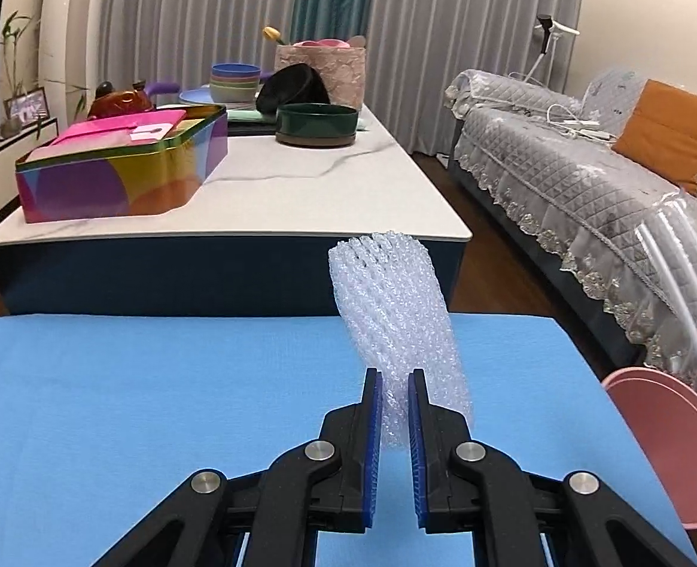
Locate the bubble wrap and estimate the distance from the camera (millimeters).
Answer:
[390,328], 141 millimeters

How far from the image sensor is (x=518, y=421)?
28.1cm

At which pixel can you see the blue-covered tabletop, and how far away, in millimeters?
(157,406), 270 millimeters

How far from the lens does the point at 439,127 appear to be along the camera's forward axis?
6.700 ft

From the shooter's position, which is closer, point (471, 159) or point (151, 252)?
point (151, 252)

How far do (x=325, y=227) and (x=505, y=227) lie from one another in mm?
1039

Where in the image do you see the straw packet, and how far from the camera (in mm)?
(689, 280), 138 mm

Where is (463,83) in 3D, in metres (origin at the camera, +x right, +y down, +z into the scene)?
(0.514, -0.944, 1.486)

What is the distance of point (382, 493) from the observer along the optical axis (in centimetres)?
22.9

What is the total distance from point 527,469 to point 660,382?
314 mm

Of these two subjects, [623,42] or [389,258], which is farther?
[623,42]

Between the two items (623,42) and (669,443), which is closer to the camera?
(669,443)

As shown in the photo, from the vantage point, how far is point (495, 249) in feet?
3.941

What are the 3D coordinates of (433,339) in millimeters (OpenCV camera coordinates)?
(33, 22, 140)

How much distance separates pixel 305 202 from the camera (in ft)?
1.236

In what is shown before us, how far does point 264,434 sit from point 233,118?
23.54 inches

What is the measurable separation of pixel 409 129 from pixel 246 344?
2.016 meters

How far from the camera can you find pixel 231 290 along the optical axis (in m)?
0.347

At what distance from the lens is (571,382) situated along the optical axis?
12.53 inches

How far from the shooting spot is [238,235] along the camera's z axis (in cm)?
31.8
